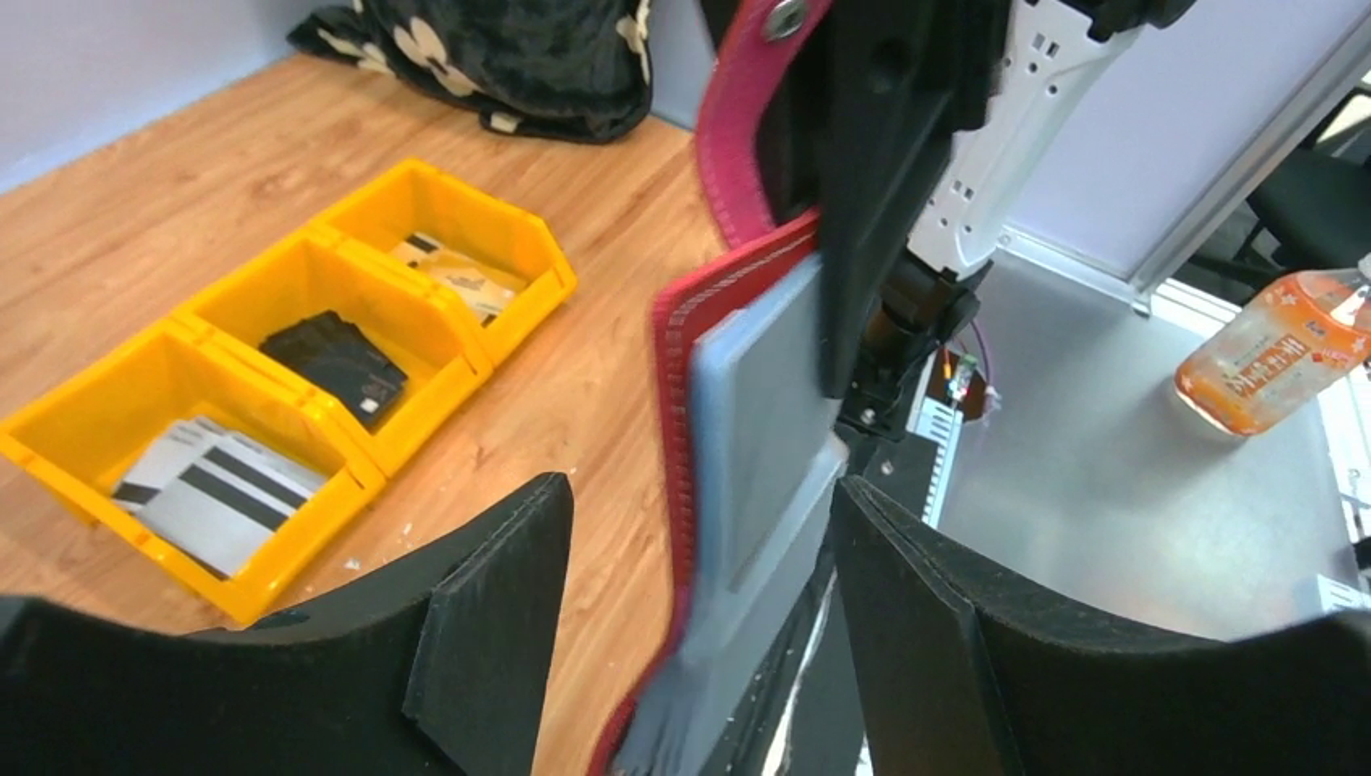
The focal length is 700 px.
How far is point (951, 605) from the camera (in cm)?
7.8
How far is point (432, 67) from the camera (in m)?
0.751
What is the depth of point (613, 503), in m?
0.532
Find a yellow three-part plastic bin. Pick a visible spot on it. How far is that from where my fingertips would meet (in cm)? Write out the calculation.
Where the fingertips would meet: pixel (694, 482), depth: about 14.9 cm
Yellow three-part plastic bin: pixel (193, 371), depth: about 48.0 cm
Forward = object depth - fingertip depth = 48.0 - 14.9 = 33.1 cm
Right of the fingertips: about -35.0 cm
Down from the fingertips: about -3.5 cm
Total distance = sqrt(forward^2 + right^2 + down^2) = sqrt(33.1^2 + (-35.0)^2 + (-3.5)^2) = 48.3 cm
